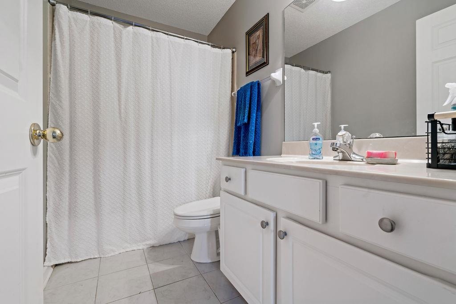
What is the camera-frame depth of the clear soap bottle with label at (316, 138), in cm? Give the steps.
Edges: (315, 122), (315, 159)
True span across the view ≈ 20.8 cm
Span in pixels = 159 − 122 = 37 px
Focal length ≈ 210 px
Distance from the camera = focal length × true span / span in pixels = 210 × 20.8 / 37 = 118.1 cm
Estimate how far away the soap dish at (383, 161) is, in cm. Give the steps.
Edges: (365, 160), (397, 161)
True span across the view ≈ 12.2 cm
Span in pixels = √((397 − 365)² + (161 − 160)²) = 32 px
Distance from the camera = focal length × true span / span in pixels = 210 × 12.2 / 32 = 80.1 cm
